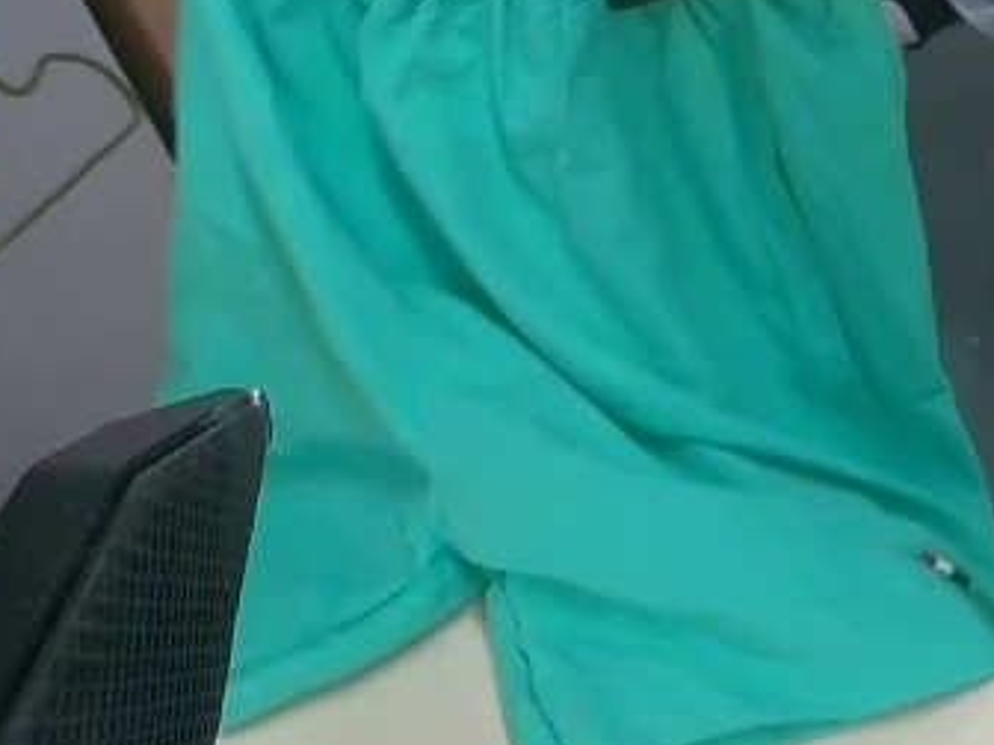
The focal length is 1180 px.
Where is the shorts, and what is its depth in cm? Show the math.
Location: (566, 282)
Opposite edges: (172, 356), (917, 221)
Size in the image = √((917 − 172)² + (356 − 221)²) = 757 px
Physical size ≈ 27.5 cm
Distance = focal length × physical size / size in the image = 1180 × 27.5 / 757 = 42.9 cm
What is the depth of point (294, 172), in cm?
39.4
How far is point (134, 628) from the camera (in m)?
0.075
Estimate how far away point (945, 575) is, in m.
0.390
